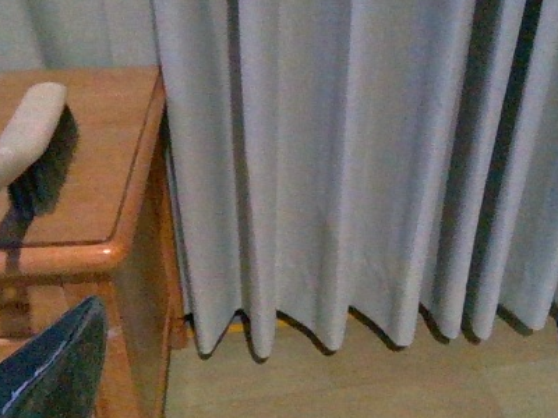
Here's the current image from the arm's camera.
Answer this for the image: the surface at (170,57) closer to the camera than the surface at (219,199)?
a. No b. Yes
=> b
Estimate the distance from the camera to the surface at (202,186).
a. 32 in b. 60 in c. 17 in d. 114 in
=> a
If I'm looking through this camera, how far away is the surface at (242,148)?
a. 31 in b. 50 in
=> a
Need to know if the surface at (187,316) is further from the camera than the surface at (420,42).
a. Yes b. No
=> a
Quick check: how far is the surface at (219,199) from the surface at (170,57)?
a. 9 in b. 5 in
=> a
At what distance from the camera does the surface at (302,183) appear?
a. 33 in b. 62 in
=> a
